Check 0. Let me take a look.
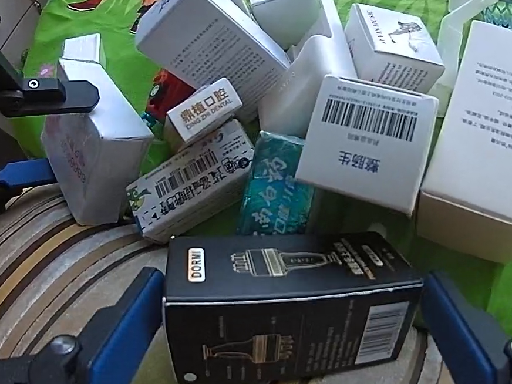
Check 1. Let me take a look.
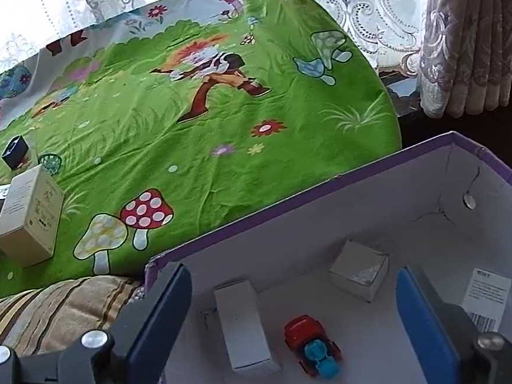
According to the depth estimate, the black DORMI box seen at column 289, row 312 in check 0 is 4.0 inches from the camera.
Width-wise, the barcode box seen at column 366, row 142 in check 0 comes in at 1.6 inches.
